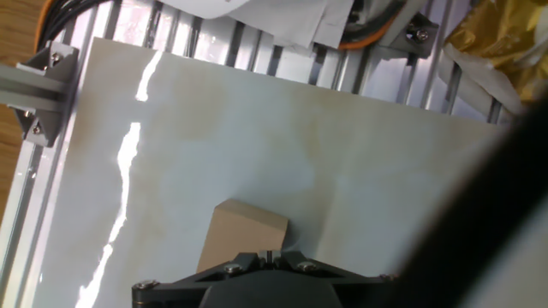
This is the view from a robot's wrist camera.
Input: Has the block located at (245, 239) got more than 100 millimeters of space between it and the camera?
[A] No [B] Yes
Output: [B]
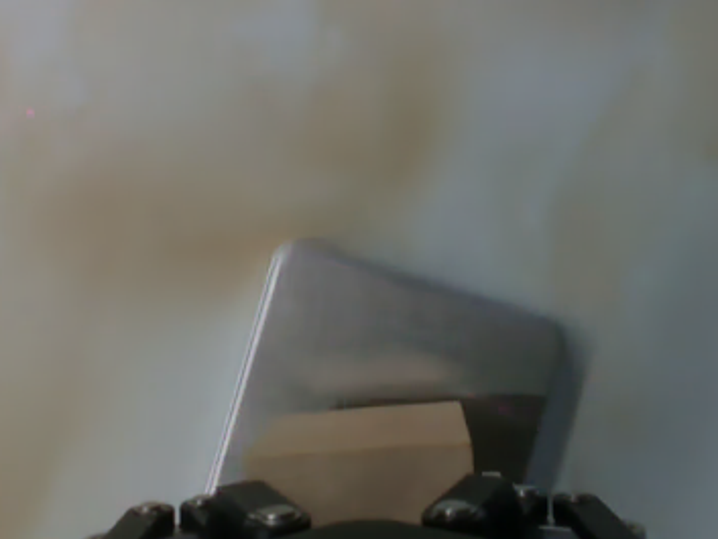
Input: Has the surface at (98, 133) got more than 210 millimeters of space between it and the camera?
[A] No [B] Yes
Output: [B]
